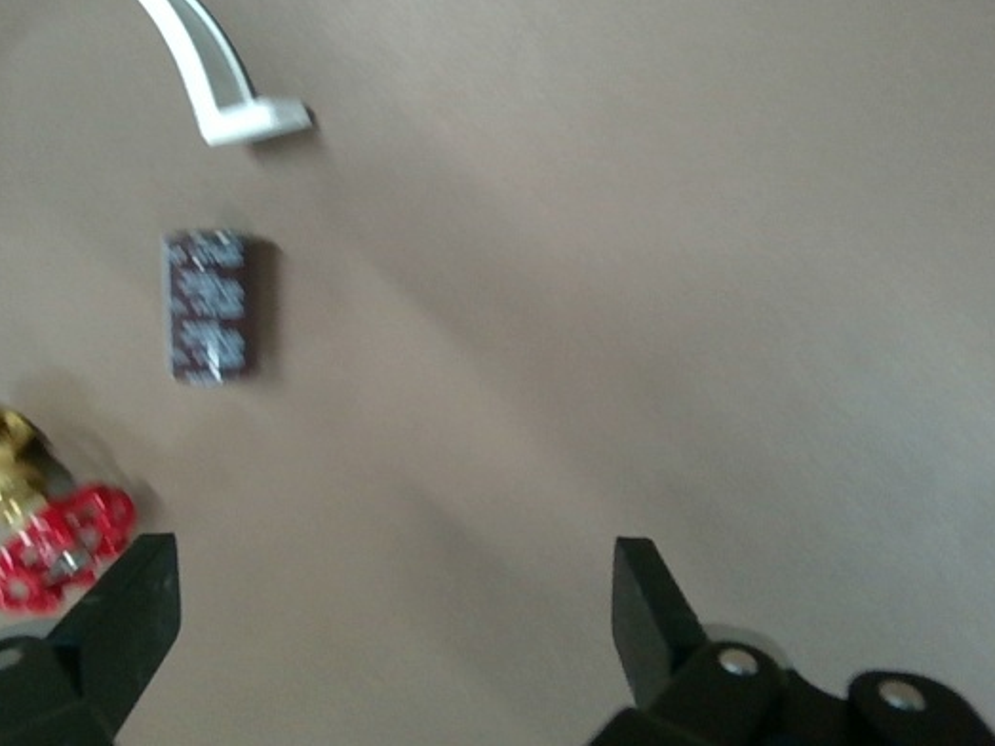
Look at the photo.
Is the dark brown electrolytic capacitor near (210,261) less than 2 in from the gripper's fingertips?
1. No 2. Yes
1

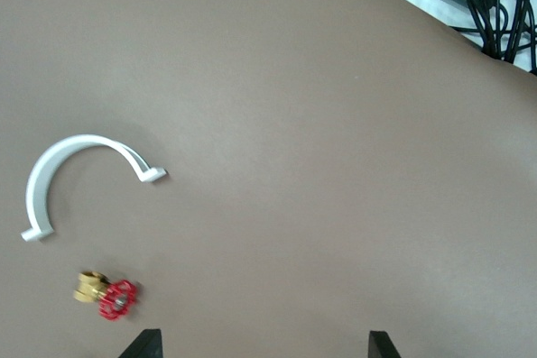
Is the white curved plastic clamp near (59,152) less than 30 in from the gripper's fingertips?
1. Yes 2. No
1

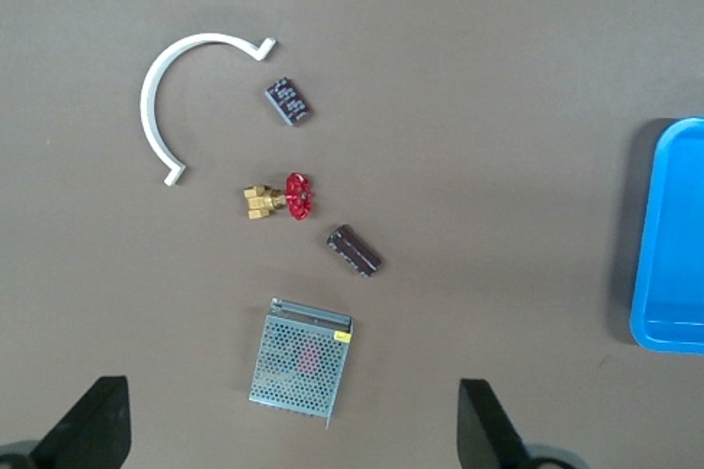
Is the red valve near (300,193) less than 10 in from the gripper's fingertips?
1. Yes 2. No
2

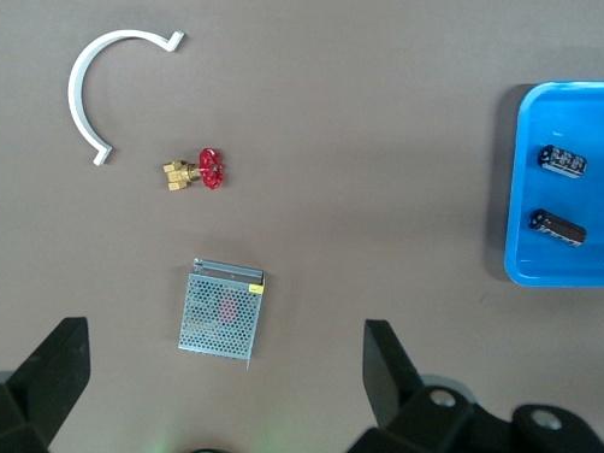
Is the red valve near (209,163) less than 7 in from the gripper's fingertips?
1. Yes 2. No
2

